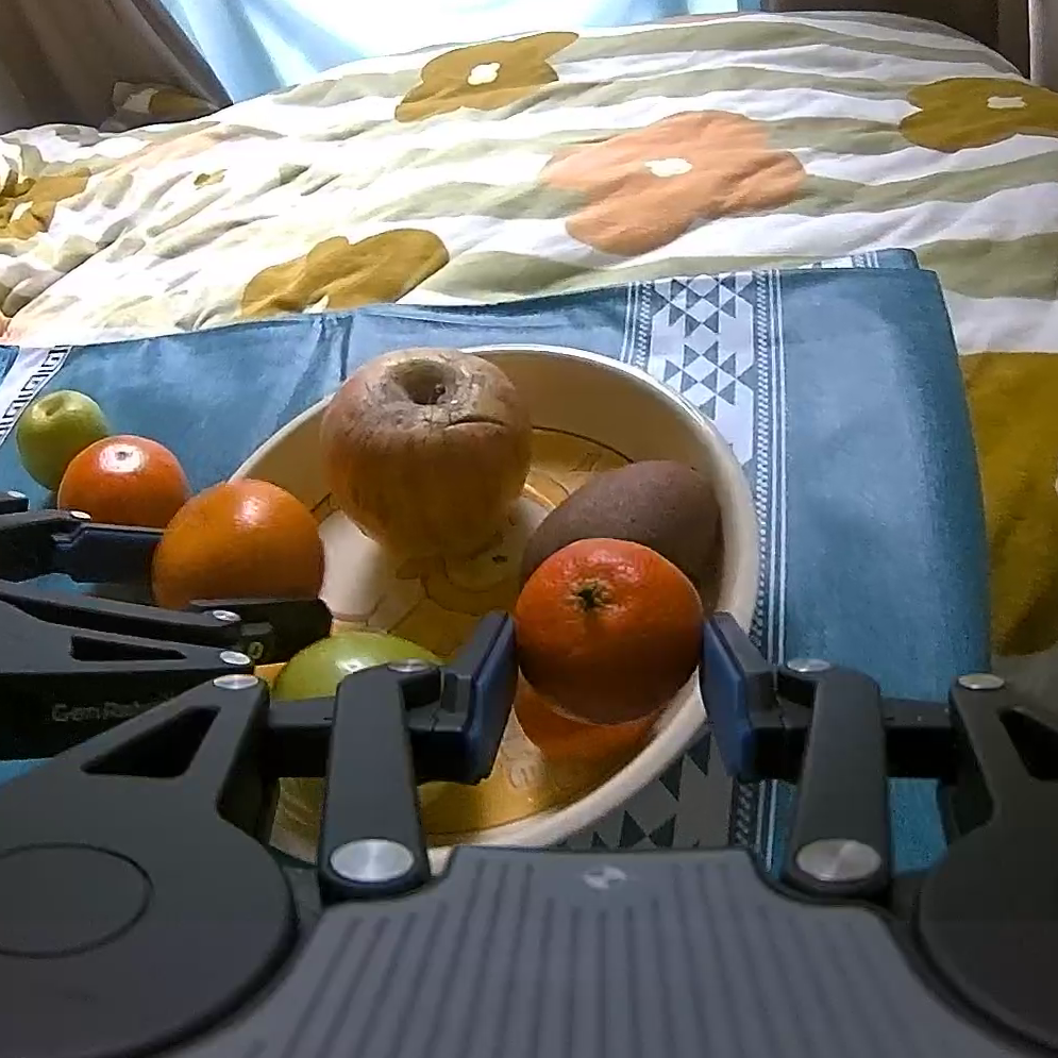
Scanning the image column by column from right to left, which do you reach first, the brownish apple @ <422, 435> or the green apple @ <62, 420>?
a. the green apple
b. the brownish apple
b.
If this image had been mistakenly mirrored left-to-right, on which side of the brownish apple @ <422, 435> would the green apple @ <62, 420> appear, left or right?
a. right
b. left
a.
